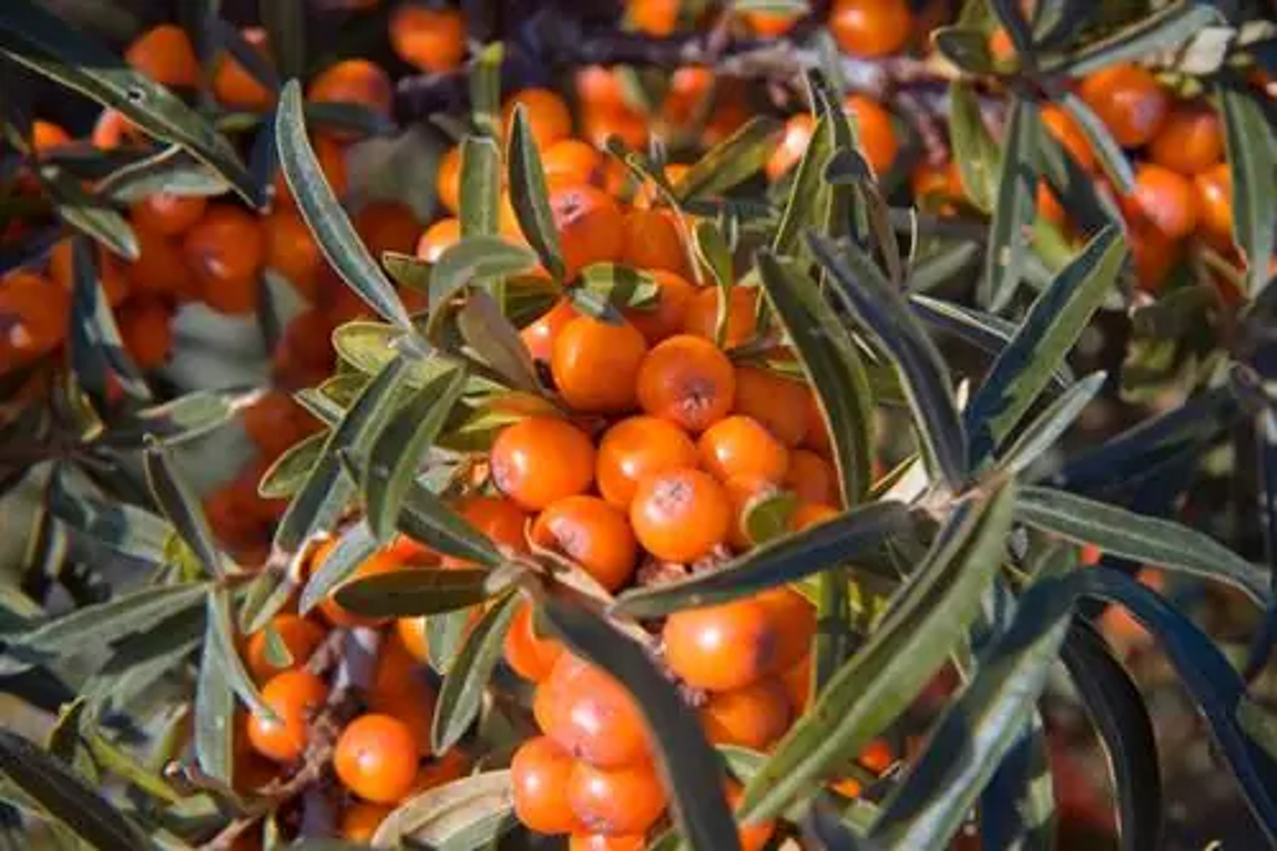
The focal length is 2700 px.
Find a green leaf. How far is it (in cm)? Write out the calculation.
Position in the image: (892, 655)
Edges: (757, 819), (1015, 491)
Apparent size = √((1015 - 757)² + (819 - 491)²) = 417 px
Real size ≈ 3.0 cm
Depth = focal length × real size / apparent size = 2700 × 3.0 / 417 = 19.4 cm
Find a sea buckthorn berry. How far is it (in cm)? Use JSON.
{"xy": [721, 645], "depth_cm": 20.1}
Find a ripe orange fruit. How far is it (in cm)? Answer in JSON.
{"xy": [593, 716], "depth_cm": 20.3}
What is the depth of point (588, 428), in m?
0.221
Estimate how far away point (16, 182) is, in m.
0.268
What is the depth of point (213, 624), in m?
0.250
